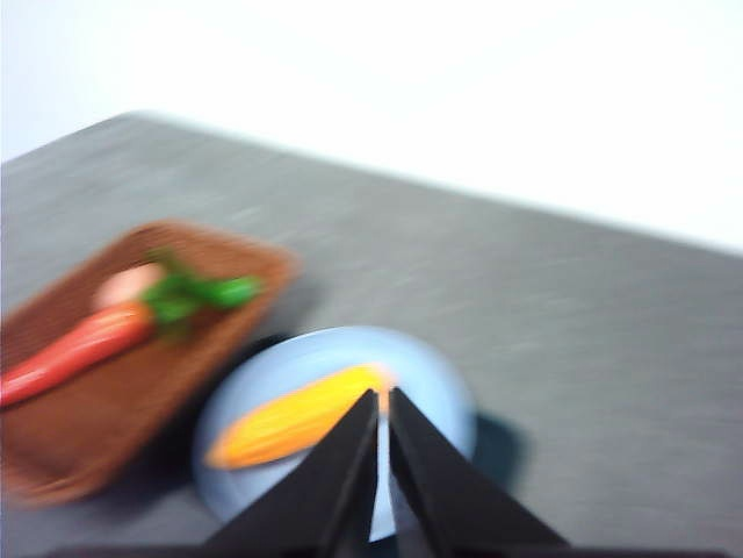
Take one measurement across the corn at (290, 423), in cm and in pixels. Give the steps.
True size ≈ 15.5 cm
Edges: (205, 461), (390, 379)
Apparent size = sqrt((390 - 205)^2 + (461 - 379)^2) = 202 px
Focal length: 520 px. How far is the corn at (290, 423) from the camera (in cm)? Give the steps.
Depth = focal length * true size / apparent size = 520 * 15.5 / 202 = 39.9 cm
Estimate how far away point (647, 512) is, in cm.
38.8
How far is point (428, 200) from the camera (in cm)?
74.5
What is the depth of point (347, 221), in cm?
70.3
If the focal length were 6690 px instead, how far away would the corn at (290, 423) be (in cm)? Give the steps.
Depth = focal length * true size / apparent size = 6690 * 15.5 / 202 = 513.3 cm
